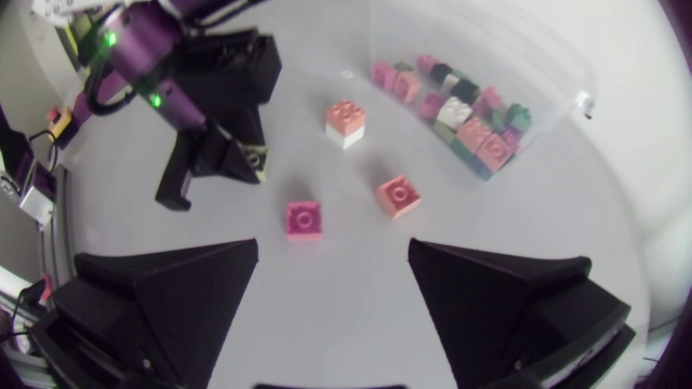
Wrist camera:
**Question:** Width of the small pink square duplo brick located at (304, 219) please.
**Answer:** 30 millimeters

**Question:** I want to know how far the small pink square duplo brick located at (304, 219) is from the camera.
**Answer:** 219 millimeters

